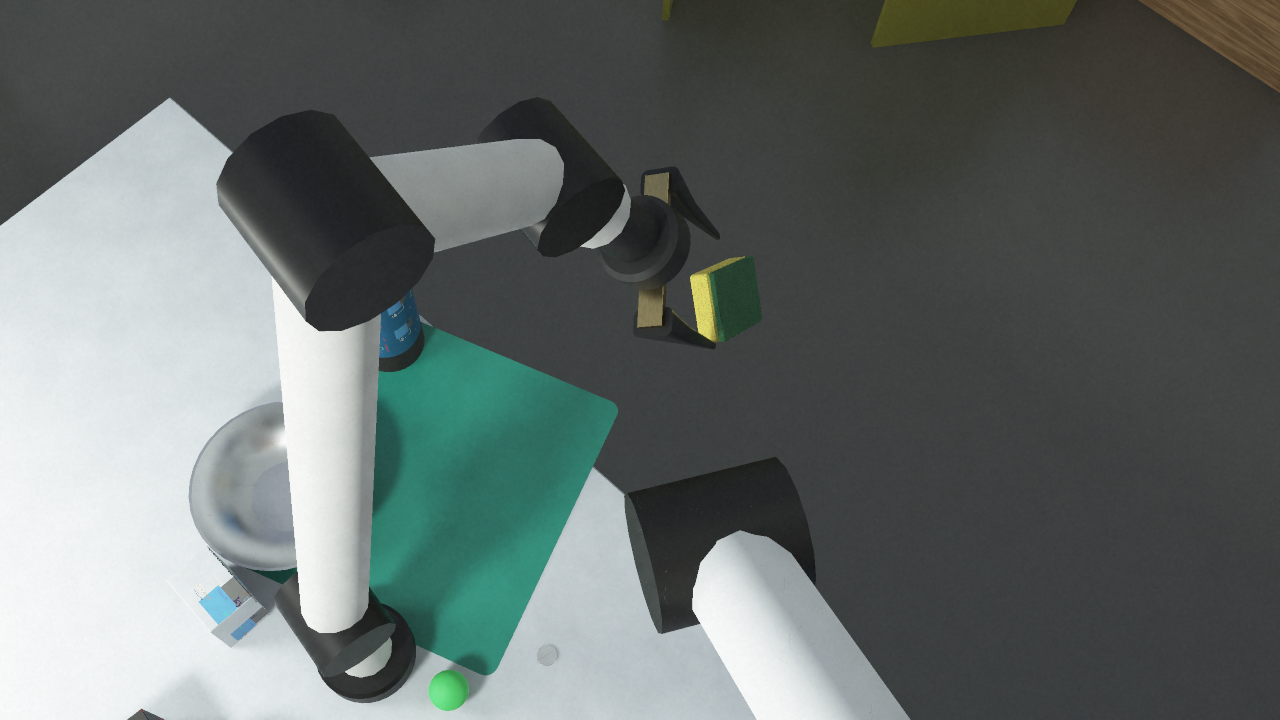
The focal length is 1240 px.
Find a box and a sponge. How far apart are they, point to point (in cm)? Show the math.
Box: at (218, 597), depth ≈ 120.8 cm
Sponge: at (726, 298), depth ≈ 108.2 cm
Gap in the image plane ≈ 56.4 cm
Depth gap = 120.8 - 108.2 = 12.6 cm
Straight-line distance = √(gap in the image plane² + depth gap²) = √(56.4² + 12.6²) = 57.8 cm
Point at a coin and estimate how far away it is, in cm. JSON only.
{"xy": [547, 655], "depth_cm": 127.4}
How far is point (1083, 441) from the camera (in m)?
2.211
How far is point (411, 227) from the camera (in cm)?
58.7
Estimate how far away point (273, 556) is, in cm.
128.6
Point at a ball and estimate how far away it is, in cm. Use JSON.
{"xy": [448, 690], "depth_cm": 121.9}
